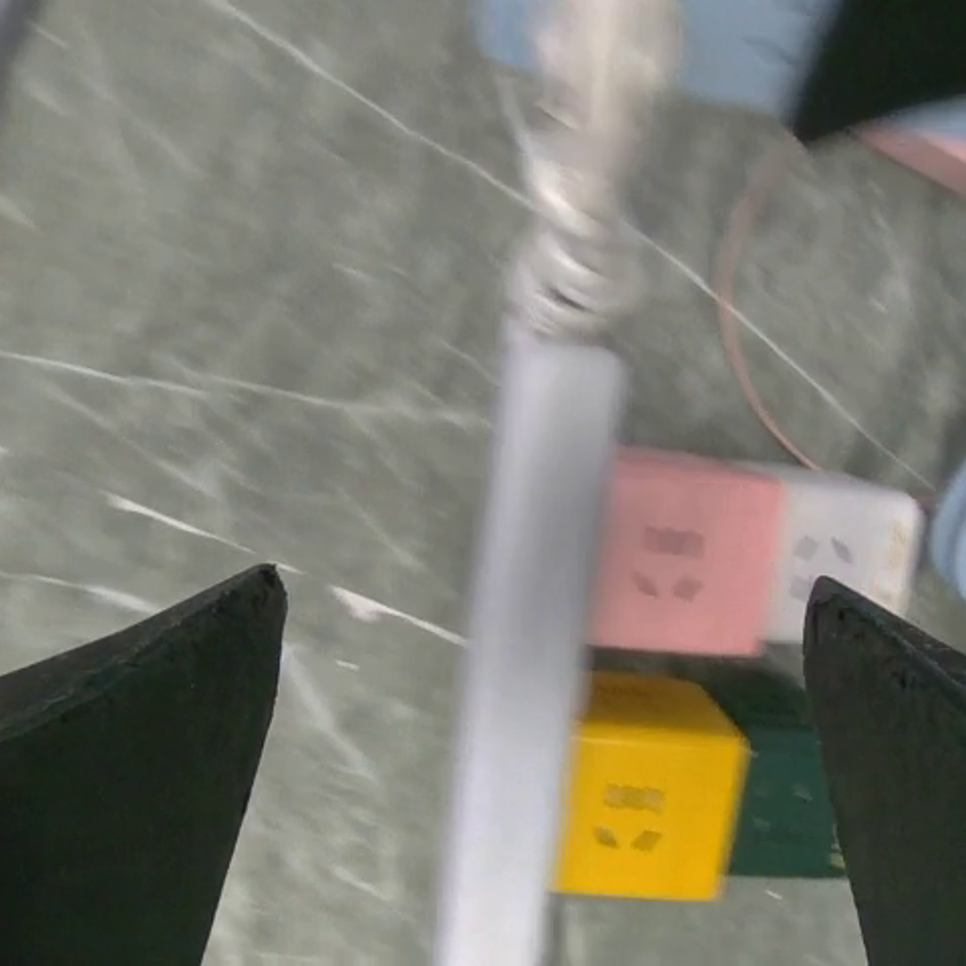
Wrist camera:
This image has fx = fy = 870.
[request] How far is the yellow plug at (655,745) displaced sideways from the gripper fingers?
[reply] Right by 30 mm
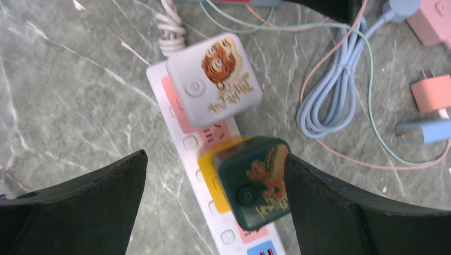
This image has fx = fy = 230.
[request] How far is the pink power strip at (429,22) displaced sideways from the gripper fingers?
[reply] Right by 271 mm
